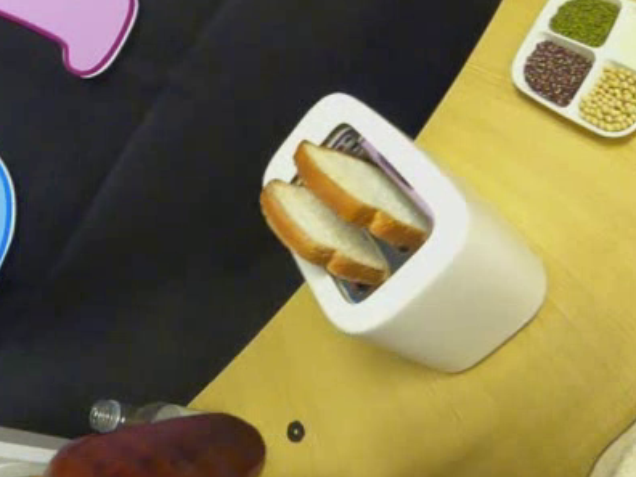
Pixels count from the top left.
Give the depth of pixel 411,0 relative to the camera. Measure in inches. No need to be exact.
23
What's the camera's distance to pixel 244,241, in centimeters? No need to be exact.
63
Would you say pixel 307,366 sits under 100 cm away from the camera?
yes
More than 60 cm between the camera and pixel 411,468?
no
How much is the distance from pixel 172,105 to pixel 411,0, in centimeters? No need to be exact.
34
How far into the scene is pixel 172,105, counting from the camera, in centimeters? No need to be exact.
52
